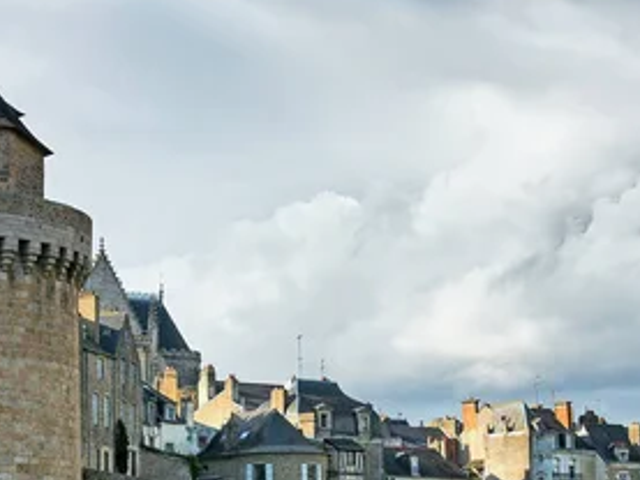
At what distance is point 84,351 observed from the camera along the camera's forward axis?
255 ft

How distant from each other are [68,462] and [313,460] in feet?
113

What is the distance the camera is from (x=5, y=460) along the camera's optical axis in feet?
142

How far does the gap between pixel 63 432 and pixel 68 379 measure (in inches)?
53.1

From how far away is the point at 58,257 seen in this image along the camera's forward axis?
4528 centimetres

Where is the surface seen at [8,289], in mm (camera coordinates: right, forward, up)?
(-7497, 44202, -1197)

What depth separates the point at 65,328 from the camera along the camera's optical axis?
4594cm

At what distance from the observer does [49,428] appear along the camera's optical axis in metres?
44.6

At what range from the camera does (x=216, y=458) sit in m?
79.7

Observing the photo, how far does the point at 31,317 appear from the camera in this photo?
44550 mm

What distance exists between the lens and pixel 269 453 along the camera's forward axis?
78470 mm

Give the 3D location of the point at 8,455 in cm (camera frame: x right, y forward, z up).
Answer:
(-740, 4348, -512)

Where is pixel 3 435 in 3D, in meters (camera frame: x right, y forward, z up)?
(-7.51, 43.50, -4.63)

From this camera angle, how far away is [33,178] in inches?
1840
